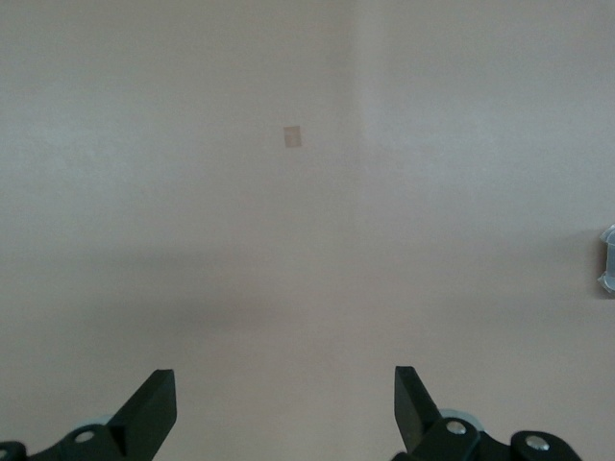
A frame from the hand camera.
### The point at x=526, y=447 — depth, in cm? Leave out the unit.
9.4

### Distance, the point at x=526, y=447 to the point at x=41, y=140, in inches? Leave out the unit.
25.9

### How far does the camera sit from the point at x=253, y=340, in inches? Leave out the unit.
22.6

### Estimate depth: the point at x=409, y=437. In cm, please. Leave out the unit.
13.1

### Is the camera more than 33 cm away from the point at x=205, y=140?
yes

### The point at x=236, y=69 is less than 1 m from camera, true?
yes

